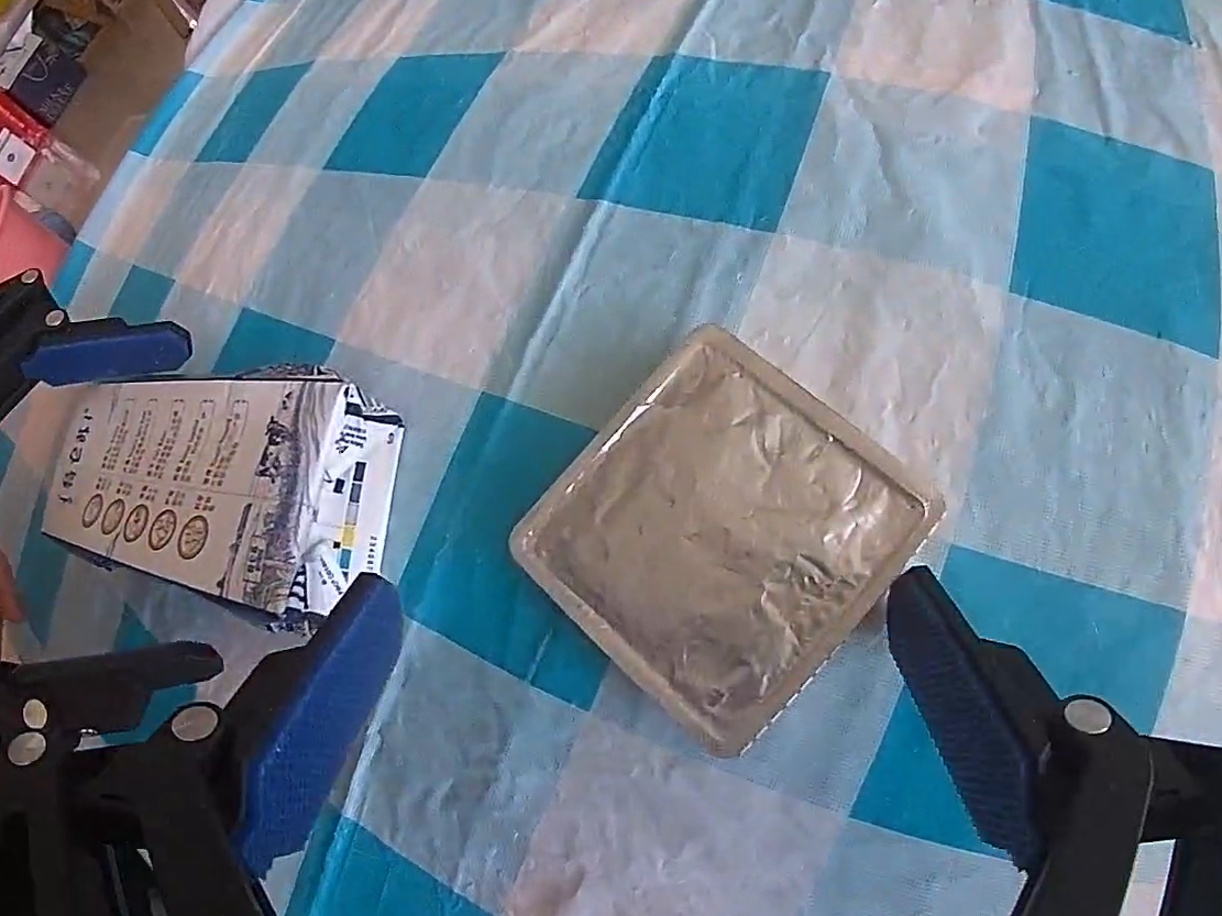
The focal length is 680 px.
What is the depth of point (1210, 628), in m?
0.10
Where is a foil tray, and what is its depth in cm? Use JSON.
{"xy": [723, 540], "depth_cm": 12.3}
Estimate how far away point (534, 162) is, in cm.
18.4
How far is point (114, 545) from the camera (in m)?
0.13
